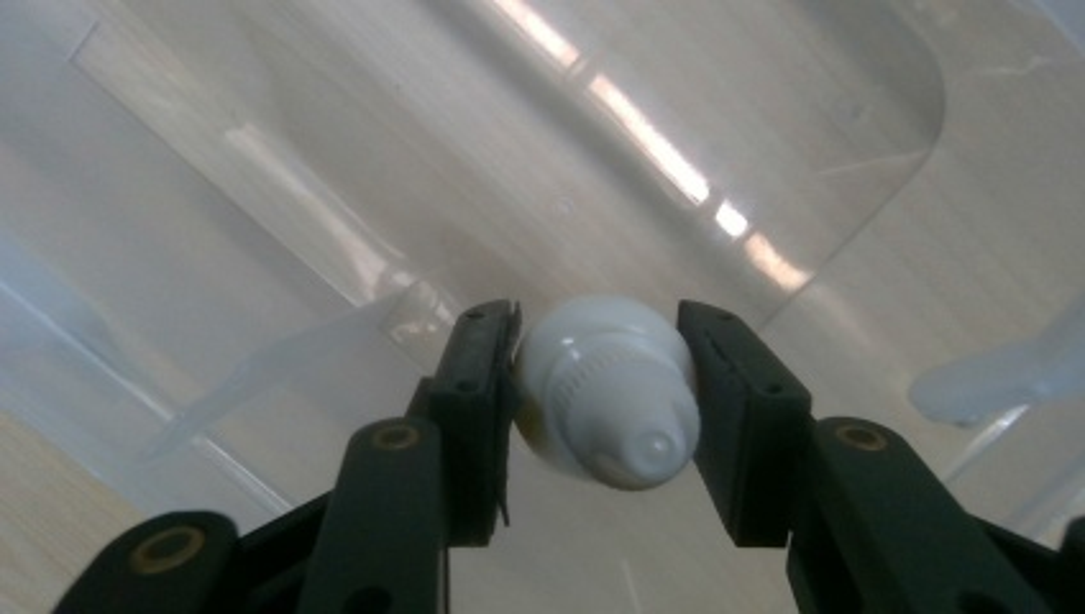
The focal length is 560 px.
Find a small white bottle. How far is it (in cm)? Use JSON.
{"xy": [607, 420], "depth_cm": 7.3}
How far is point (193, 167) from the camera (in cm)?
17.6
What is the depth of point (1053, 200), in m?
0.17
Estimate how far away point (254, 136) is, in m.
0.17
